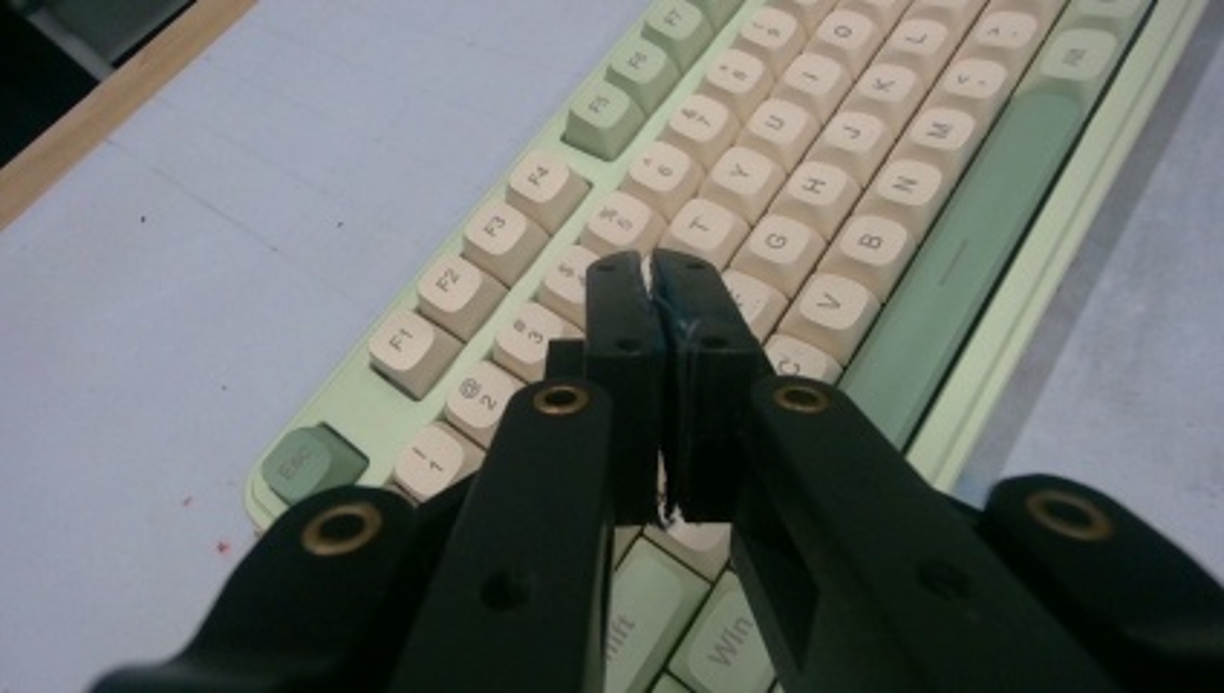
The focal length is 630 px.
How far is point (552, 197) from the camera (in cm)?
16.8
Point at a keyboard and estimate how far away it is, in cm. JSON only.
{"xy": [864, 148], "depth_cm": 15.8}
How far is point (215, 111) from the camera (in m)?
0.297
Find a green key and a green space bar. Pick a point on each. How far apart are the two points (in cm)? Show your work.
Green key: at (313, 463), depth ≈ 14.6 cm
Green space bar: at (907, 353), depth ≈ 13.5 cm
Offset across the image ≈ 13.6 cm
Depth offset = 14.6 − 13.5 = 1.1 cm
Total distance = √(offset across the image² + depth offset²) = √(13.6² + 1.1²) = 13.6 cm
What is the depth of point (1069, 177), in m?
0.151
